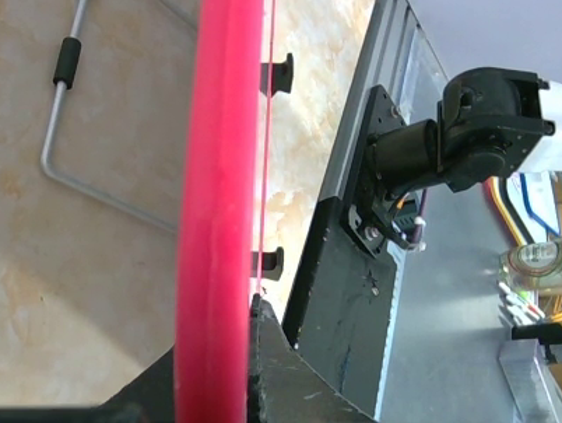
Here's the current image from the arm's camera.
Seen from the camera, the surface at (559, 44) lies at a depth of 801 mm.
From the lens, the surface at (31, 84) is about 269 mm away.
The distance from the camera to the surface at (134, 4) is 344 mm.
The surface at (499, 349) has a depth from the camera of 763 mm.
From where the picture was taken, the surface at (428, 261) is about 628 mm away.
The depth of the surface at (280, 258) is 369 mm.
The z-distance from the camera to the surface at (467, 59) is 839 mm.
